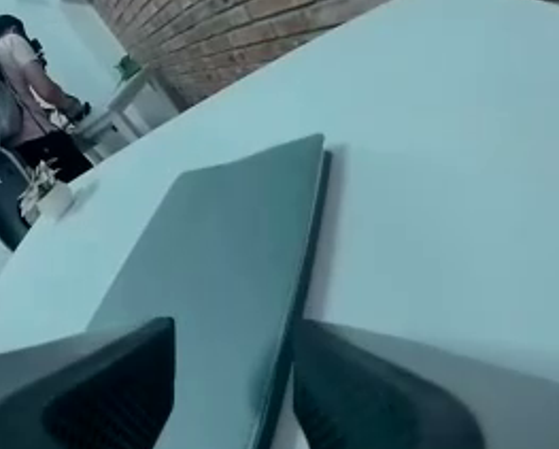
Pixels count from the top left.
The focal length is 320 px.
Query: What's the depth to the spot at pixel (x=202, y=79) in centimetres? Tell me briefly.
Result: Depth: 124.0 centimeters.
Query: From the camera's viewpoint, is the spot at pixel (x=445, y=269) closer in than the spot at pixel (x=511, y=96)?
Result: Yes
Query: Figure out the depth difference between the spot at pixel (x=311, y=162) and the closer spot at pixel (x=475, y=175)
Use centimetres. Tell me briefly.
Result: The spot at pixel (x=311, y=162) is 5.5 centimeters farther back.
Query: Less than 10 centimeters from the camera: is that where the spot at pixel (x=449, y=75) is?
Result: No
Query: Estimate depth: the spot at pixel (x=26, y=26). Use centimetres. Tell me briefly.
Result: Around 142.9 centimeters.
